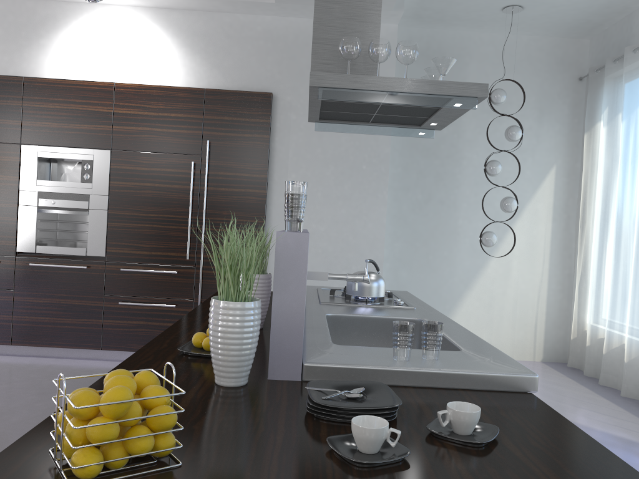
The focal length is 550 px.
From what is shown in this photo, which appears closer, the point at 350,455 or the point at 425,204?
the point at 350,455

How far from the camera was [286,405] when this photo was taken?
1438mm

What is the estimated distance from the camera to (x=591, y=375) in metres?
5.36

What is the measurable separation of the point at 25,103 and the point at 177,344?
3.87 m

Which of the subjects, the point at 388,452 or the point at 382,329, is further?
the point at 382,329

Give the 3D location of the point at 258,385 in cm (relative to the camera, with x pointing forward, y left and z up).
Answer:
(160, 18, -42)

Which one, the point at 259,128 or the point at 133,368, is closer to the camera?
the point at 133,368

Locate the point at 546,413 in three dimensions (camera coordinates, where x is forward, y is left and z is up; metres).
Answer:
(1.50, -0.62, -0.47)

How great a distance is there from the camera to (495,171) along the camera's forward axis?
523 cm

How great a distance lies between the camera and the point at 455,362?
5.85ft

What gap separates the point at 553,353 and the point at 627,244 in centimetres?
164

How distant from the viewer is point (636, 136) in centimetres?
491

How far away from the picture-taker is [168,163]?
16.2ft

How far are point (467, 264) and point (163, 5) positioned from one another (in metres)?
3.94

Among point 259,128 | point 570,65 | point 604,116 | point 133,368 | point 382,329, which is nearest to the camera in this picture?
point 133,368

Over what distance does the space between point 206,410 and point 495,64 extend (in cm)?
555

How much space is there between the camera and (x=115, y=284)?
496 cm

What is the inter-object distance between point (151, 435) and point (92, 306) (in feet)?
14.2

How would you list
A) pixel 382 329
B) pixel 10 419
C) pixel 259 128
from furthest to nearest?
pixel 259 128, pixel 10 419, pixel 382 329

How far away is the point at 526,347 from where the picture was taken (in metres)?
6.01

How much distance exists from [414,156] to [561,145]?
1.59 metres

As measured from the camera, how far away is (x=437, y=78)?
10.5 feet

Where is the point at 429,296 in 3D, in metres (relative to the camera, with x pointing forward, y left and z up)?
(5.97, -1.19, -0.62)
